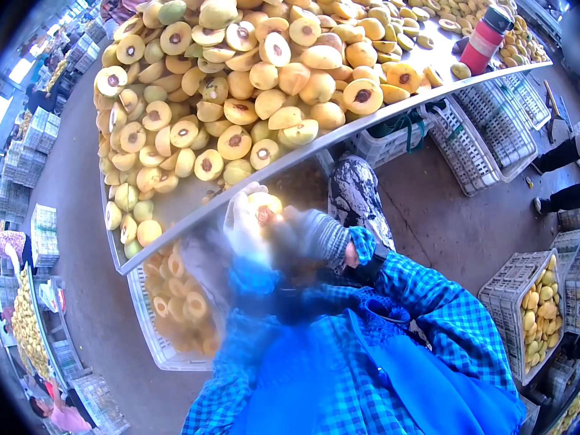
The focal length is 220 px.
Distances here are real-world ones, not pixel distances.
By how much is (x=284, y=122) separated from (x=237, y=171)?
13.7cm

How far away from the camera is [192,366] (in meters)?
0.621

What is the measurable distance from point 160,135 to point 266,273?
15.44 inches

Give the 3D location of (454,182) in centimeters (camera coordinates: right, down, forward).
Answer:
(72.5, -16.3, 78.5)

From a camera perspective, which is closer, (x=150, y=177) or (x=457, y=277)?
(x=150, y=177)

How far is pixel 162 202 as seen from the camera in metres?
0.519

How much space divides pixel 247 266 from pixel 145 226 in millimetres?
347

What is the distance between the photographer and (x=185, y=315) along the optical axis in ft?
2.055

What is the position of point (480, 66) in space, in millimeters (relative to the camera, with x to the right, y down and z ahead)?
(597, -500, 385)

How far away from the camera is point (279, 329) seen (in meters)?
0.295

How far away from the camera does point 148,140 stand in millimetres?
444

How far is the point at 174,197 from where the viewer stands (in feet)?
1.672

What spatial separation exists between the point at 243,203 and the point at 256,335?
19.5cm

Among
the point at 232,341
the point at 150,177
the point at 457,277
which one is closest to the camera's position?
the point at 232,341

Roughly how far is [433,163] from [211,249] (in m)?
0.931

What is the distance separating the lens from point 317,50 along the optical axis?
1.115 ft

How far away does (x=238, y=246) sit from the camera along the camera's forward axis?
0.316 metres

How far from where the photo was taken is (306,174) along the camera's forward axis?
0.820 m

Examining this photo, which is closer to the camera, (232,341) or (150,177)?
(232,341)

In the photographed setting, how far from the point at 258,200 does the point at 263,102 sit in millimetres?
204

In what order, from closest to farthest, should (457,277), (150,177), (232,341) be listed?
1. (232,341)
2. (150,177)
3. (457,277)

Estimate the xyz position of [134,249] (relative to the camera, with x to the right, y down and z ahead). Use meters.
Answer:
(-0.415, 0.081, 0.481)
